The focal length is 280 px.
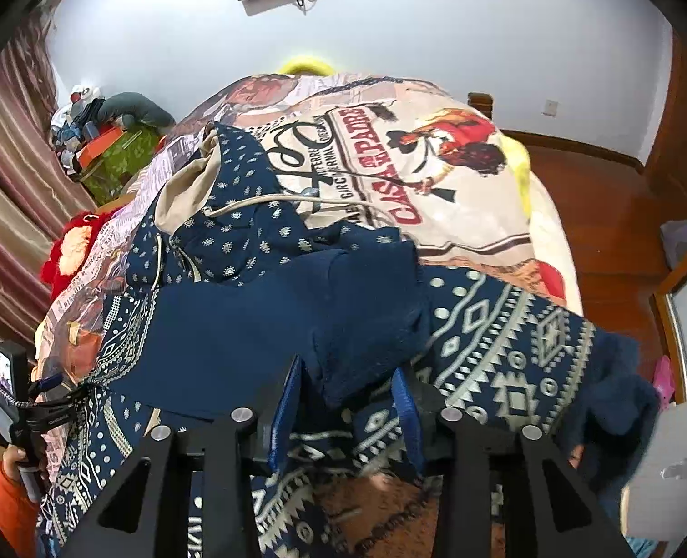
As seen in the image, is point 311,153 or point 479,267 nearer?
point 479,267

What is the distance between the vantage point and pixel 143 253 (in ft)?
1.034

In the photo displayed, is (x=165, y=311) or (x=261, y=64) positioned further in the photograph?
(x=261, y=64)

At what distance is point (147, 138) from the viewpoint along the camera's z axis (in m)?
1.221

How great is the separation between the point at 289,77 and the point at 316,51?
717mm

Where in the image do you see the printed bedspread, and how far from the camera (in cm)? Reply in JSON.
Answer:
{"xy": [410, 172], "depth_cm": 30.4}

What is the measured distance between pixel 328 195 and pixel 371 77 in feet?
1.287

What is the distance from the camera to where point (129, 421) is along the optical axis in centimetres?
19.1

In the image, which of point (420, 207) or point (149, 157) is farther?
point (149, 157)

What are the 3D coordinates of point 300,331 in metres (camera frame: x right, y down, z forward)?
(-0.024, 0.029, 0.152)

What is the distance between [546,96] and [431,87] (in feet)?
3.658

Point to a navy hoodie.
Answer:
[233, 336]

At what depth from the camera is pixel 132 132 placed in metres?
1.102

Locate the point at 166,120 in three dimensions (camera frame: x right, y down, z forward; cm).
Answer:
(-106.1, -96.5, 122.9)

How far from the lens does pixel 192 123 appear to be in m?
0.550

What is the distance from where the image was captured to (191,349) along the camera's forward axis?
21.2 centimetres

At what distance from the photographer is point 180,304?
0.830 ft

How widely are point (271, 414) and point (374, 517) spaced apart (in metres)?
0.113

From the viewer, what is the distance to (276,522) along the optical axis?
0.105 metres
